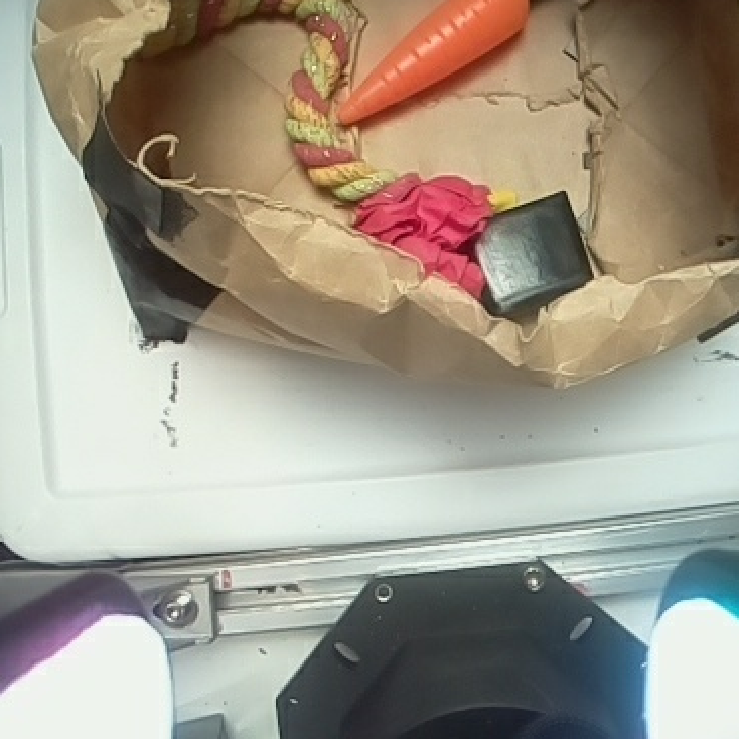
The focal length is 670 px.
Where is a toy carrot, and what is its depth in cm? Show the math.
Location: (486, 11)
Edges: (444, 5), (478, 57)
Size in the image = sqrt((478 - 444)**2 + (57 - 5)**2) = 62 px
Real size ~ 2.5 cm
Depth = focal length * real size / size in the image = 670 * 2.5 / 62 = 27.0 cm
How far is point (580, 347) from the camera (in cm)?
17.9
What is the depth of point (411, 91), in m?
0.280
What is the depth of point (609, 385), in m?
0.278
